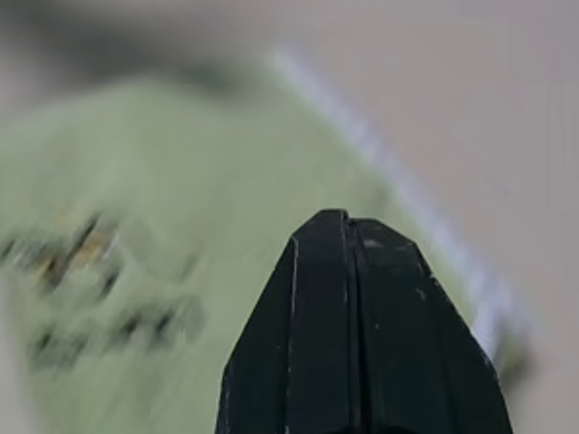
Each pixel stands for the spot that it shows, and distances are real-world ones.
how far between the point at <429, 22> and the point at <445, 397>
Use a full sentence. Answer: Measured in 3D, the distance from the point at <429, 22> to the point at <445, 397> is 13.7 in.
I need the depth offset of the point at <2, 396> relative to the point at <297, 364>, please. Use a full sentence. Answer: Taking the point at <297, 364> as the reference, the point at <2, 396> is farther away by 5.6 in.
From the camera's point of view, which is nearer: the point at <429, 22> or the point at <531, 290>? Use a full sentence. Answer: Depth-wise, of the point at <429, 22> and the point at <531, 290>, the nearer is the point at <531, 290>.
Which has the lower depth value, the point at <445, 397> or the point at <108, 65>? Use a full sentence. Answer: Between the point at <445, 397> and the point at <108, 65>, the lens is nearest to the point at <445, 397>.
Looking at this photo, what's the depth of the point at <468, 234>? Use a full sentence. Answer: From the lens, the point at <468, 234> is about 11.5 in away.
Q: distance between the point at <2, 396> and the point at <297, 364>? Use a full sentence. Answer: The vector from the point at <2, 396> to the point at <297, 364> has a length of 6.8 in.
